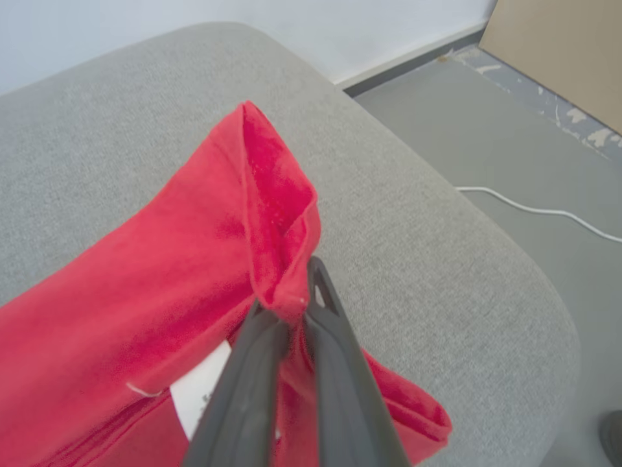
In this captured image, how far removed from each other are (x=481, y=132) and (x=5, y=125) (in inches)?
32.15

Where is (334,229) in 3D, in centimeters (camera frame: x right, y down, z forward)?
(1.5, -0.3, 21.4)

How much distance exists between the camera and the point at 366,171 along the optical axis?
249 millimetres

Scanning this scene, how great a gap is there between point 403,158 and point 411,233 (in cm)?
7.4

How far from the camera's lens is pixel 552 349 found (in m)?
0.178

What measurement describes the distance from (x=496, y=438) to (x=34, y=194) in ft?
1.036

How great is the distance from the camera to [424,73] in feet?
2.884

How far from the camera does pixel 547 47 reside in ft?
2.626

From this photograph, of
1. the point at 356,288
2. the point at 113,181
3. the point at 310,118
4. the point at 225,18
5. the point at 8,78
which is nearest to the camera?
the point at 356,288

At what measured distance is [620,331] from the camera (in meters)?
0.482

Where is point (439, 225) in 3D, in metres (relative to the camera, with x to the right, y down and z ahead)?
(0.090, -0.006, 0.224)

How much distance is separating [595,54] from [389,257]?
88.1 cm

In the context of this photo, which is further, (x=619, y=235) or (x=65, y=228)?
(x=619, y=235)

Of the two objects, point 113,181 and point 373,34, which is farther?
point 373,34

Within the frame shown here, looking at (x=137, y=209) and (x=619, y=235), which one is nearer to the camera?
(x=137, y=209)

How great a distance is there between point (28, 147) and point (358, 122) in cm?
26.4

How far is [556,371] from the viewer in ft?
0.559

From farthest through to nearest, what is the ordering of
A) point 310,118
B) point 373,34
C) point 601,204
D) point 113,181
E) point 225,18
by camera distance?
point 373,34 > point 601,204 > point 225,18 > point 310,118 > point 113,181

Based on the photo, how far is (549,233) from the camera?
0.576 m

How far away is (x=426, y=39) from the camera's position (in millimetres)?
831

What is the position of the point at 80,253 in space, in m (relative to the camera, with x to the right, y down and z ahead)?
(-0.139, 0.012, 0.187)

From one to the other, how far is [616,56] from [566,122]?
15.2cm

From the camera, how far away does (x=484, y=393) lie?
0.162 m
